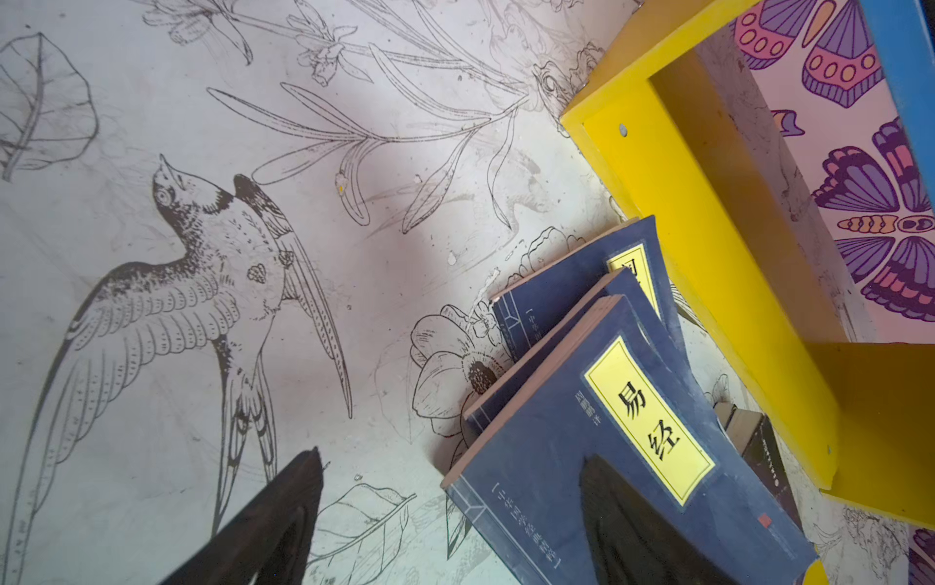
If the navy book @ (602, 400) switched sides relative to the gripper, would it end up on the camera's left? Yes
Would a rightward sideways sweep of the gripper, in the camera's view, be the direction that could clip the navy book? Yes
